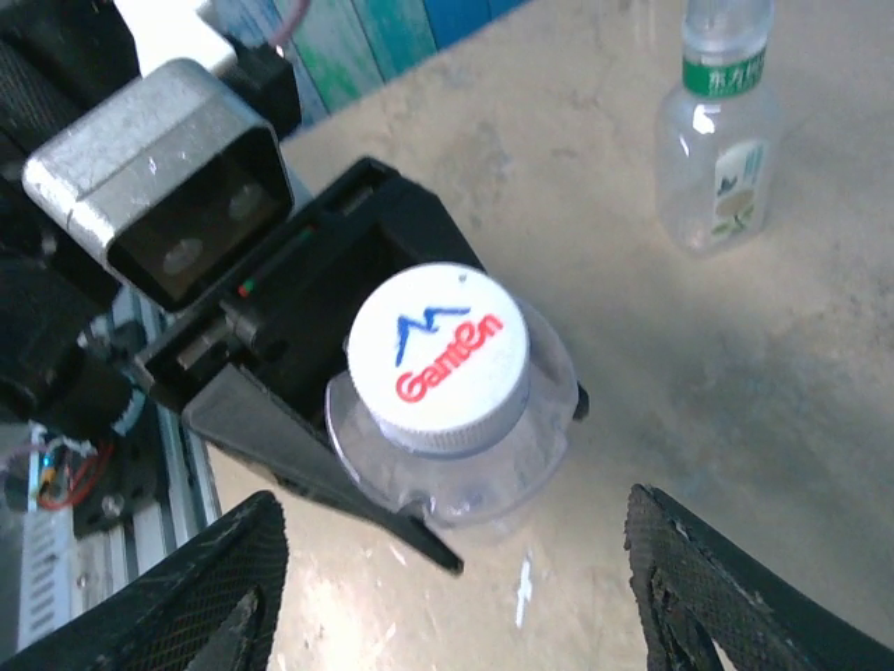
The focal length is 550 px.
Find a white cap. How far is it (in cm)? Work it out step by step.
Pixel: (439, 336)
Opposite edges: (438, 263), (438, 453)
Size in pixels = 453 - 263 = 190 px
Real size ≈ 3.4 cm
Distance from the camera = focal length * real size / size in pixels = 550 * 3.4 / 190 = 9.8 cm
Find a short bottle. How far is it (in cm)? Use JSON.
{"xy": [718, 126], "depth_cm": 29.6}
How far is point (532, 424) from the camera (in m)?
0.109
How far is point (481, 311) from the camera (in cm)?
9.4
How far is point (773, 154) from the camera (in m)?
0.317
